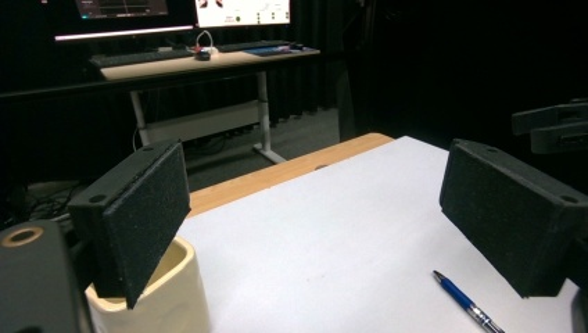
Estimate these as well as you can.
Estimate, in the real 3D scene, the distance from the cup located at (167, 297) to the pen located at (466, 303).
Answer:
About 30 cm
please estimate depth for the cup located at (167, 297)
Answer:
About 23 cm
what's the real distance pixel (339, 96) to pixel (311, 77)
Answer:
About 100 cm
